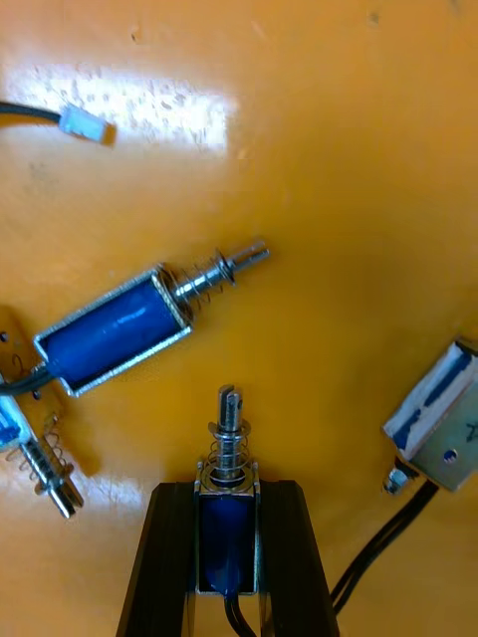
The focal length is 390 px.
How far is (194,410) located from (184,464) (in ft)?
0.052

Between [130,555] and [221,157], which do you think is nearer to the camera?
[221,157]

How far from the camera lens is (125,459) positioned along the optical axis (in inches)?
4.01

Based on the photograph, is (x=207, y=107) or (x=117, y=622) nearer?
(x=207, y=107)

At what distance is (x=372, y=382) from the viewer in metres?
0.094

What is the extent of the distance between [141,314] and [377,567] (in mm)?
96

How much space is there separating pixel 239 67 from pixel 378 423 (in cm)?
8.7

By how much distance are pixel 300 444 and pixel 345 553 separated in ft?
0.121

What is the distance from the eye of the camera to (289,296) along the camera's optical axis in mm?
90

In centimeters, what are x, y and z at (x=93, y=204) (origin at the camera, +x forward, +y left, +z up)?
(8.6, 3.0, 2.3)

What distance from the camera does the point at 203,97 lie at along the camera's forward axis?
8.0cm

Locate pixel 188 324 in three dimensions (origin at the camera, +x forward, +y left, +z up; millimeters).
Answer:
(82, 8, -3)

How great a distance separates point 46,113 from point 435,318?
96mm

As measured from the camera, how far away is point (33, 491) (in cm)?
10.6

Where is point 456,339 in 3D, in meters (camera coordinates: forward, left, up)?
(0.090, -0.053, -0.007)

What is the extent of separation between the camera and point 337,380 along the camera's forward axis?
94 millimetres

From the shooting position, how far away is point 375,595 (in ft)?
0.359

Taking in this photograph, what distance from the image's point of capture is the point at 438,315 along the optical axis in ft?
0.292

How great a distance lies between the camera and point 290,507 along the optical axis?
0.087m

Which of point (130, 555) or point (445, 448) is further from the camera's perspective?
point (130, 555)

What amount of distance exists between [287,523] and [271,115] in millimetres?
86
